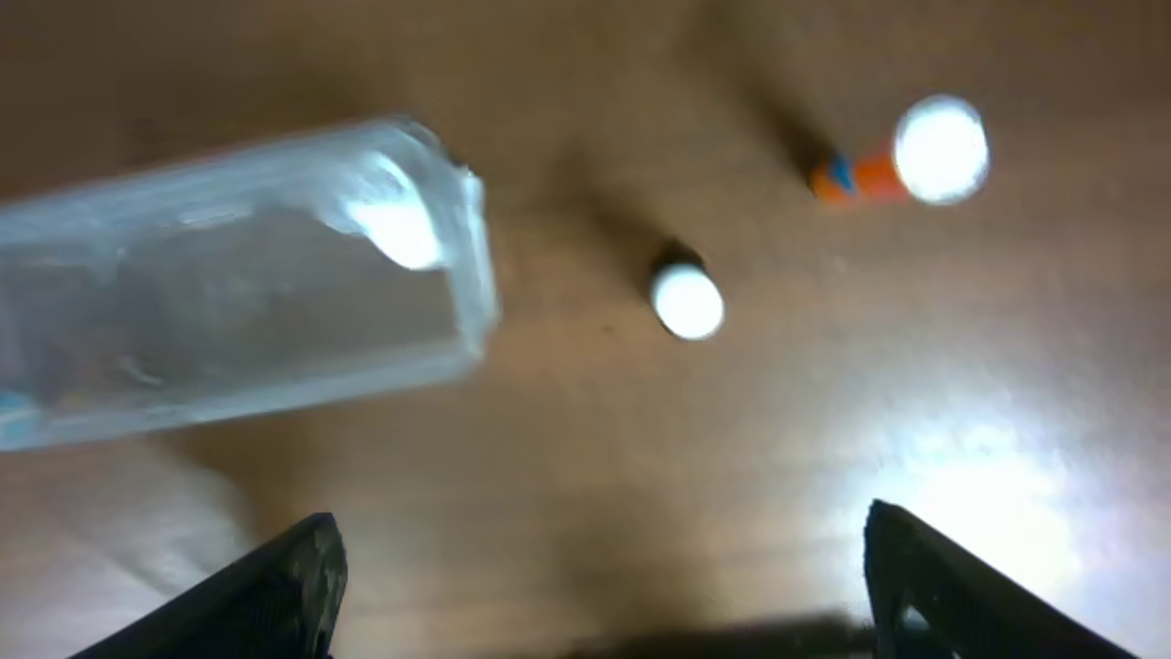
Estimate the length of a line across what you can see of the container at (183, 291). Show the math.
True span ≈ 18.5 cm
Edges: (212, 157), (259, 413)
Apparent span = √((259 - 212)² + (413 - 157)²) = 260 px
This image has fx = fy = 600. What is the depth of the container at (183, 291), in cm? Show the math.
Distance from the camera = focal length · true span / apparent span = 600 · 18.5 / 260 = 42.7 cm
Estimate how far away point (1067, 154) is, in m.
0.354
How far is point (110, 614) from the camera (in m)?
0.478
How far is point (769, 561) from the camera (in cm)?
41.1
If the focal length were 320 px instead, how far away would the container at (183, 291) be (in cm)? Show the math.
Distance from the camera = focal length · true span / apparent span = 320 · 18.5 / 260 = 22.8 cm
